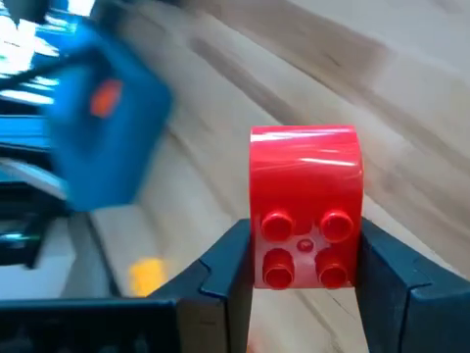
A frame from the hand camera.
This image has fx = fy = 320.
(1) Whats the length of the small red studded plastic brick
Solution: 0.048 m
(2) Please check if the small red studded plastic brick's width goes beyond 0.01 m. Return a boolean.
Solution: True
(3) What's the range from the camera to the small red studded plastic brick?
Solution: 0.086 m
